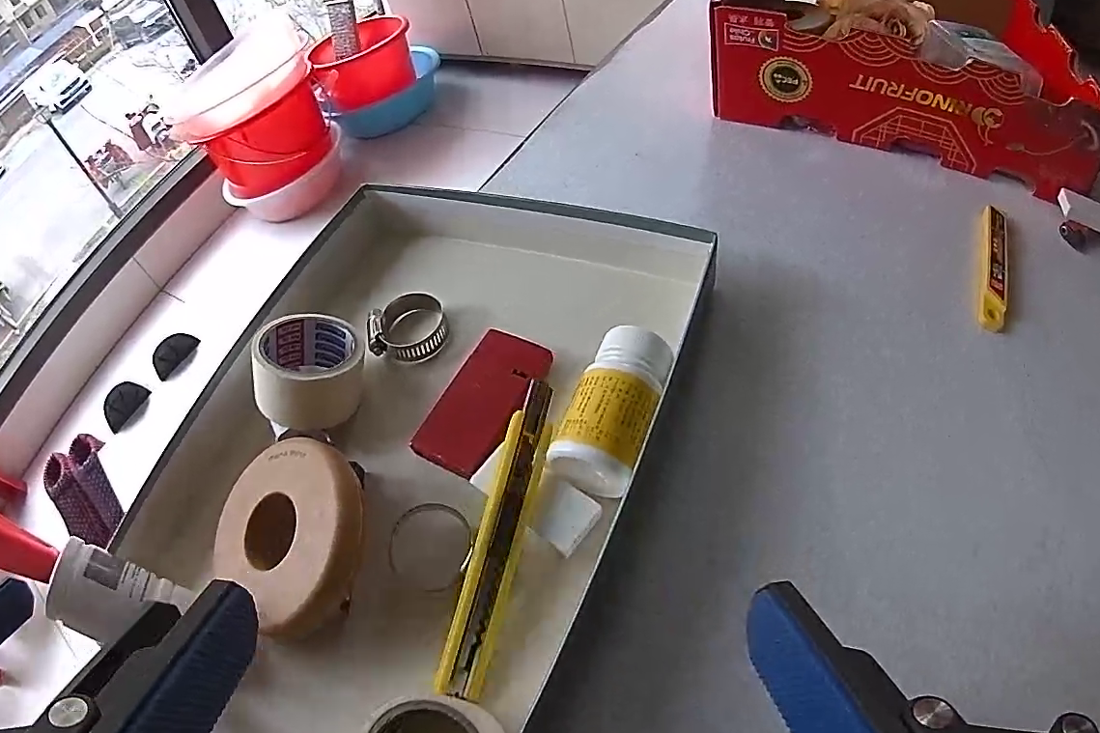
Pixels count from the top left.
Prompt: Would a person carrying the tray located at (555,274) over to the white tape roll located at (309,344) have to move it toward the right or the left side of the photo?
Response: Left.

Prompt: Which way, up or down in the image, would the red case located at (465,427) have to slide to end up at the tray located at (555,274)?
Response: Up.

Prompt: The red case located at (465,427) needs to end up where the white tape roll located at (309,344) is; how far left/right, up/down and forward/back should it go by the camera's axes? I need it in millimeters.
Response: 78 millimeters left, 39 millimeters up and 31 millimeters forward.

